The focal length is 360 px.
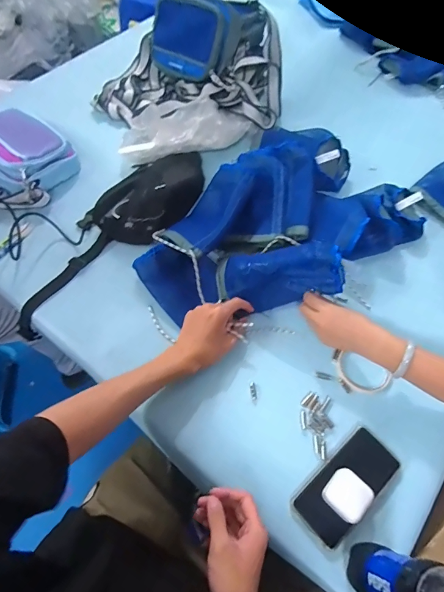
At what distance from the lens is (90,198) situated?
75.9 centimetres

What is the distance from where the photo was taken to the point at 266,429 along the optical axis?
55.5 centimetres

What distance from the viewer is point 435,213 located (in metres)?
0.770

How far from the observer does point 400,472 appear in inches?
20.94

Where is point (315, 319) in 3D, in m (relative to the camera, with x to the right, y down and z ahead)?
(0.147, 0.037, 0.568)

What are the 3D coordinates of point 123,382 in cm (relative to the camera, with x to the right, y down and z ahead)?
(-13.4, 11.7, 48.1)

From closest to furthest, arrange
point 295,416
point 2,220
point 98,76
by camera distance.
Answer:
point 295,416, point 2,220, point 98,76

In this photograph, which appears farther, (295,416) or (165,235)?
(165,235)

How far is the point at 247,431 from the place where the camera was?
0.552 m

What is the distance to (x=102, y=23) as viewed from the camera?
1908 mm

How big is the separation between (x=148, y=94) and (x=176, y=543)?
3.169 ft

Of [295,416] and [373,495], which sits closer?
[373,495]

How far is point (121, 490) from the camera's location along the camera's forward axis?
0.600 meters

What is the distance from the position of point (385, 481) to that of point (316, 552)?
0.138 meters

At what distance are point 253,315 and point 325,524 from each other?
32.6cm

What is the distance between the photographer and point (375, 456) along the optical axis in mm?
534

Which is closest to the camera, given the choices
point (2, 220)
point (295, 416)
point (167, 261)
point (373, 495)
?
point (373, 495)

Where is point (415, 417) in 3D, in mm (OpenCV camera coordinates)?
(309, 194, 574)

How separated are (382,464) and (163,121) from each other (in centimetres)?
76.0

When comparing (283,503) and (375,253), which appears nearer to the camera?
(283,503)

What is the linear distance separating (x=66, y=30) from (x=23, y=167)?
5.103 feet

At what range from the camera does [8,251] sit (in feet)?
2.215

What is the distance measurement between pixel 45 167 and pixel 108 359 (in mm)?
430
